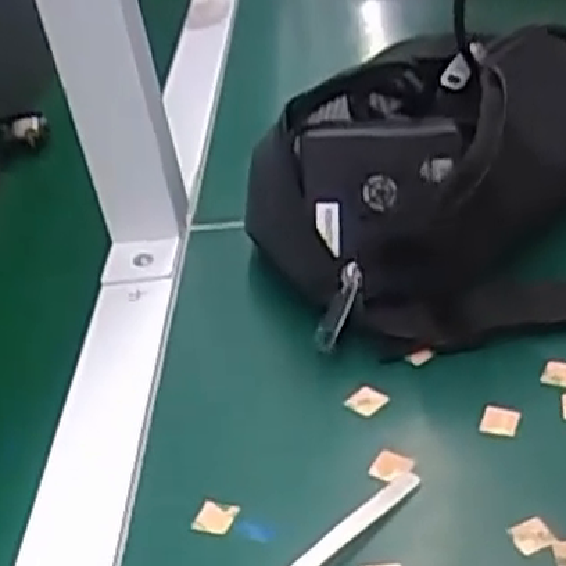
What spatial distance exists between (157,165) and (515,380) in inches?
10.97

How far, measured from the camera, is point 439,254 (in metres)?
0.480

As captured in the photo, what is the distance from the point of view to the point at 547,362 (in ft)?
1.497

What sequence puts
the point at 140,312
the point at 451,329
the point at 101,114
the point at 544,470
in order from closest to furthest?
the point at 544,470
the point at 451,329
the point at 140,312
the point at 101,114

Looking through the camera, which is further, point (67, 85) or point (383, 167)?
point (67, 85)

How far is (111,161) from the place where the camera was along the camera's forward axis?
2.130 feet

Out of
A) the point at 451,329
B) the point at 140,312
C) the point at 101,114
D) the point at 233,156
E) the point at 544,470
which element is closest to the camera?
the point at 544,470

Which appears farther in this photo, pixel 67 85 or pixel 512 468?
pixel 67 85

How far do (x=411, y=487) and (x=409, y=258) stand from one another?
12.1cm

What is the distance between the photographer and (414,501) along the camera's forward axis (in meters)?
0.399

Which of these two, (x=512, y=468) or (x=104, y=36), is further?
(x=104, y=36)

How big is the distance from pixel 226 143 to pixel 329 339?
83.5 cm

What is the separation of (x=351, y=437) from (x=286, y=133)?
15.0 cm

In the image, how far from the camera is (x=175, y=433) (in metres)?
0.458

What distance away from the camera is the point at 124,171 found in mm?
651

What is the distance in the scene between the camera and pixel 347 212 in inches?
19.45

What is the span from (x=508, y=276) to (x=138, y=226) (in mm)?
276

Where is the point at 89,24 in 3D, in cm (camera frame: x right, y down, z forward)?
(-10.0, -13.4, 58.9)

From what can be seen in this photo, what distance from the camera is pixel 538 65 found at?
563 millimetres

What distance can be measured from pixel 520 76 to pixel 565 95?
0.025 meters

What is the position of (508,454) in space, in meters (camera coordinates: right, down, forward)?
(0.095, 0.072, 0.420)

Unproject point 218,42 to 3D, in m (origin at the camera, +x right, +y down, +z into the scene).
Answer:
(-0.054, -0.210, 0.971)

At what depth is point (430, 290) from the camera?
19.43 inches
